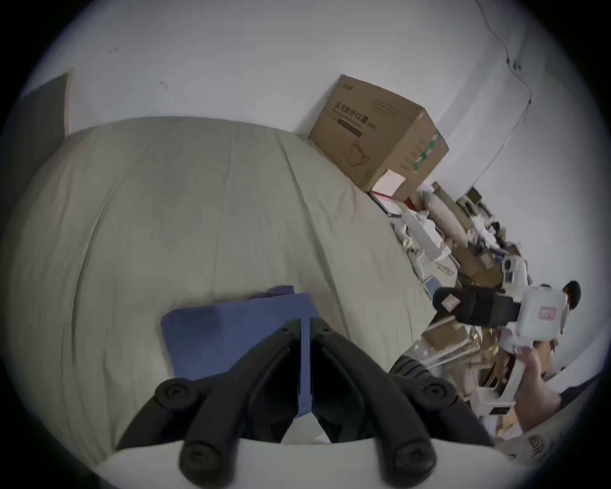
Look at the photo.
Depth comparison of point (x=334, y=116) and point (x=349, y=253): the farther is point (x=334, y=116).
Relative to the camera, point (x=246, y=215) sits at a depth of 37.5 centimetres.
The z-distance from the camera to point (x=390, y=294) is 41.9 centimetres.
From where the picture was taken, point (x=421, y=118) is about 53.7 centimetres away.
